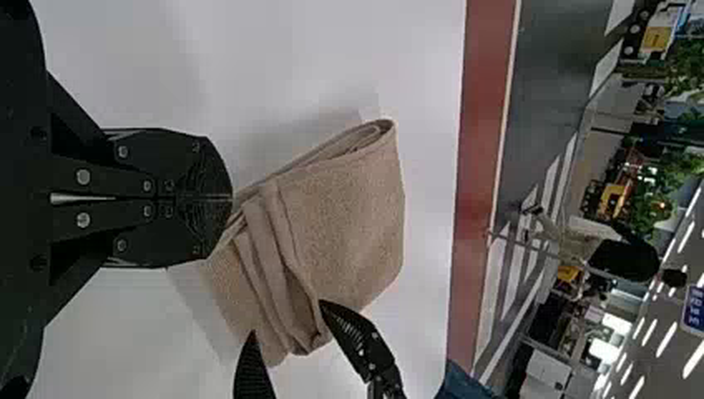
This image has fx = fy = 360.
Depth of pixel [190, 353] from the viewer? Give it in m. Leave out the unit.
0.298
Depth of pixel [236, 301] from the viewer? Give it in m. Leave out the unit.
0.293
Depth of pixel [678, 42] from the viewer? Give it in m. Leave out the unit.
7.155
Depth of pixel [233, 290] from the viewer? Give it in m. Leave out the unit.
0.287
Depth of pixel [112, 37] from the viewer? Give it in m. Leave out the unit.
0.191
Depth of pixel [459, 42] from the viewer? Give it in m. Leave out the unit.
0.467
